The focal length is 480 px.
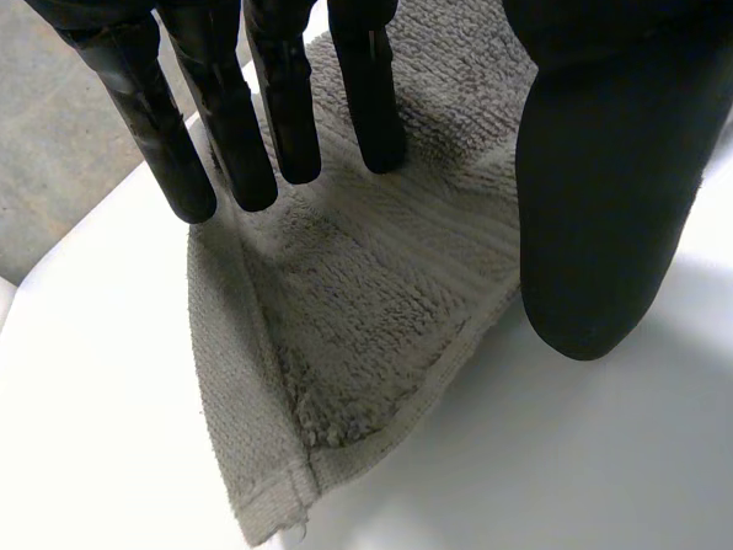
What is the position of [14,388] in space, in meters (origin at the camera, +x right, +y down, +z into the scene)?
(-0.268, 0.086, 0.362)

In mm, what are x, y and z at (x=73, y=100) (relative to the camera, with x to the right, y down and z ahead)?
(-346, -206, 561)

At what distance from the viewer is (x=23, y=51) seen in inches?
20.67

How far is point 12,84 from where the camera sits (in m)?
0.53

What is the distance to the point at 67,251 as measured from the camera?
533mm

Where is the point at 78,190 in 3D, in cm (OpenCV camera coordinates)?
(-36.0, -10.6, 59.5)

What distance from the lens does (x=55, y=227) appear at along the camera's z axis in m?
0.60

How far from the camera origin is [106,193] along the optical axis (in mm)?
611

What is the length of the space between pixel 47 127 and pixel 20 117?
0.03 metres

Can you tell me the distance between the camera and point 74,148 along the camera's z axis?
0.58 meters

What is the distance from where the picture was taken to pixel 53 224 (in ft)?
1.95

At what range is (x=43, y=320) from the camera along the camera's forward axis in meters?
0.43

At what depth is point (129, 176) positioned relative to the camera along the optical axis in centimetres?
59.8
